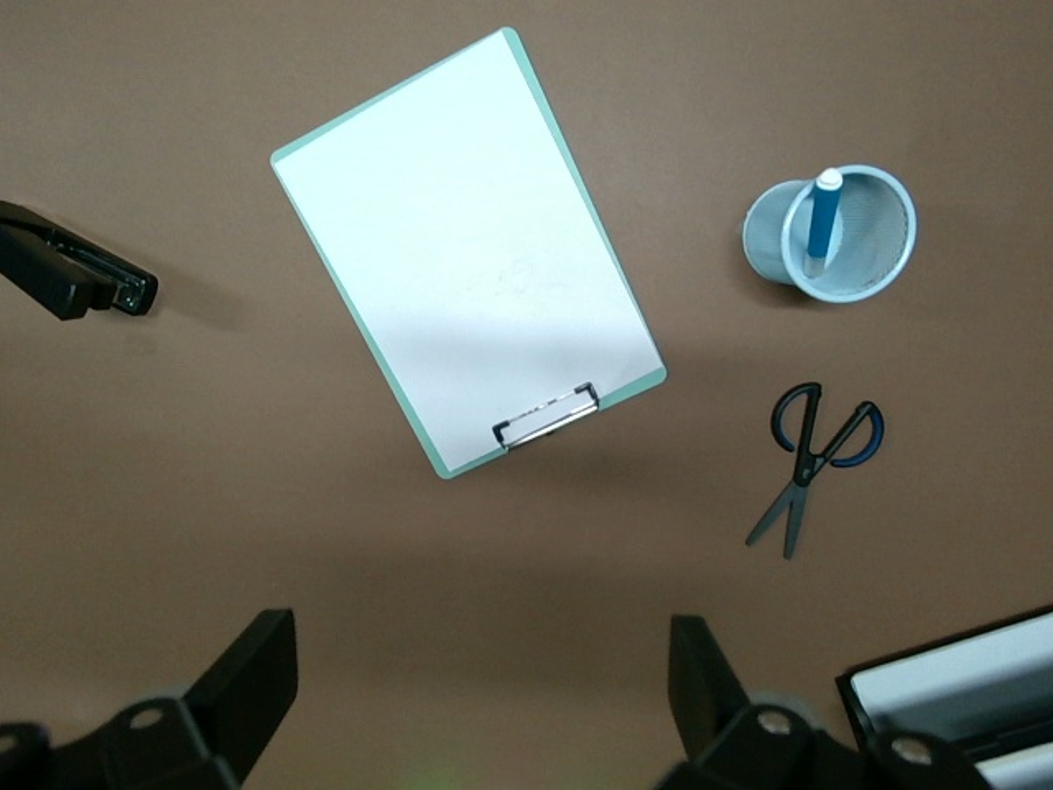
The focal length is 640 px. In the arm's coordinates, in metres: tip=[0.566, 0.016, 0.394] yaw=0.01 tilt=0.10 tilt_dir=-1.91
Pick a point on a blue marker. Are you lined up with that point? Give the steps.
Blue marker: at (828, 185)
Spot straight below the gripper: (528, 373)
Offset right in the image ≈ 0.195 m
Offset up in the image ≈ 0.139 m
Image right, in the arm's axes = (cos(yaw), sin(yaw)) = (cos(0.01), sin(0.01)) = (1.000, 0.010)
Image up, in the arm's axes = (-sin(yaw), cos(yaw)) = (-0.010, 1.000)
Move = offset right × image right + offset up × image up = 0.195 × (1.000, 0.010) + 0.139 × (-0.010, 1.000) = (0.194, 0.141) m
Target = tip + move = (0.566, 0.016) + (0.194, 0.141) = (0.760, 0.157) m
Distance to move = √(0.194² + 0.141²) = 0.240 m
Lined up (within 0.02 m)? 0.240 ≥ 0.02, so no
